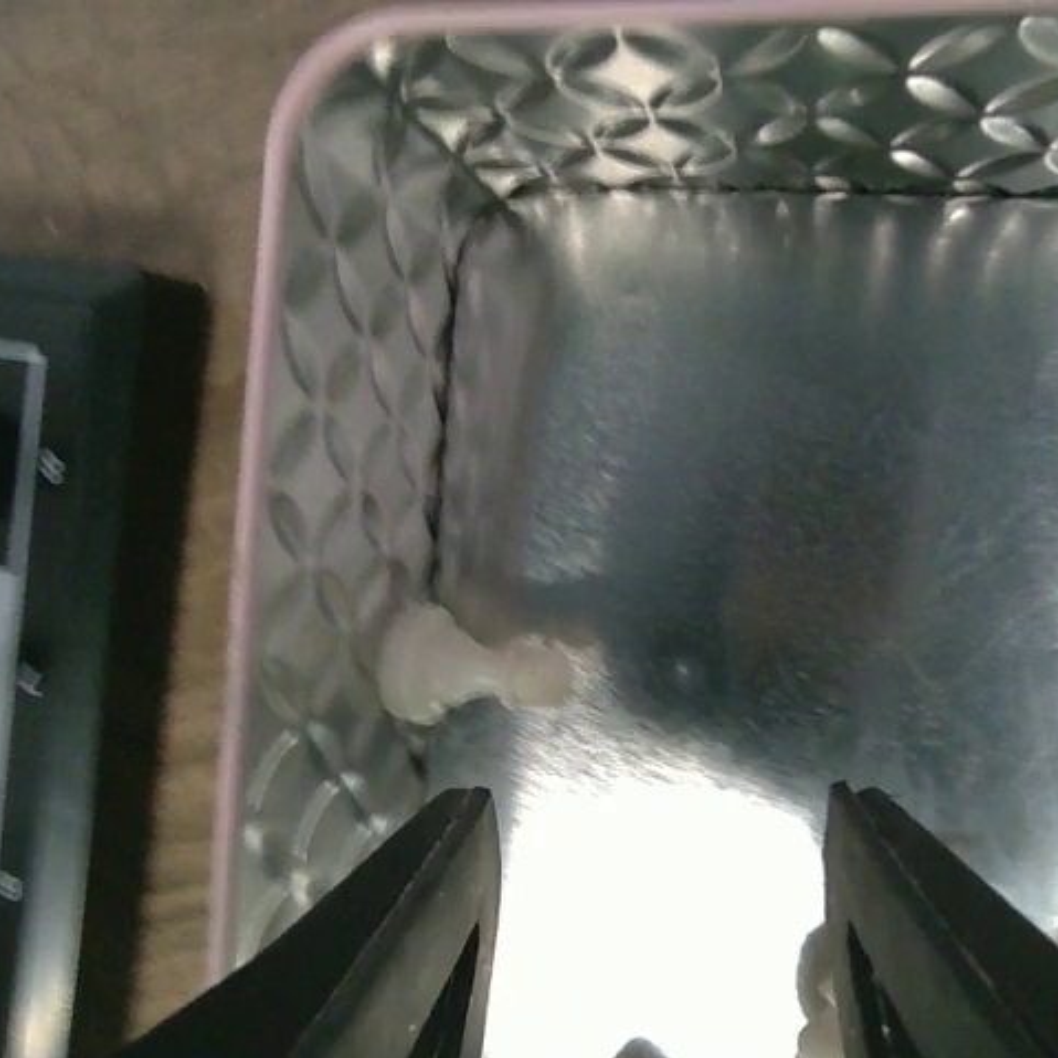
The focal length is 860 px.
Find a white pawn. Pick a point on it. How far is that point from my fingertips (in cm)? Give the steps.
Where the fingertips would meet: at (661, 841), depth ~ 9.5 cm
White pawn: at (434, 668), depth ~ 11.1 cm
Forward = object depth - fingertip depth = 11.1 - 9.5 = 1.6 cm
Right of the fingertips ~ -2.9 cm
Down from the fingertips ~ -1.7 cm
Straight-line distance = sqrt(forward**2 + right**2 + down**2) = sqrt(1.6**2 + (-2.9)**2 + (-1.7)**2) = 3.7 cm
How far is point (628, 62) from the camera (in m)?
0.08
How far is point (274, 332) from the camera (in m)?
0.08
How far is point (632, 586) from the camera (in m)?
0.12
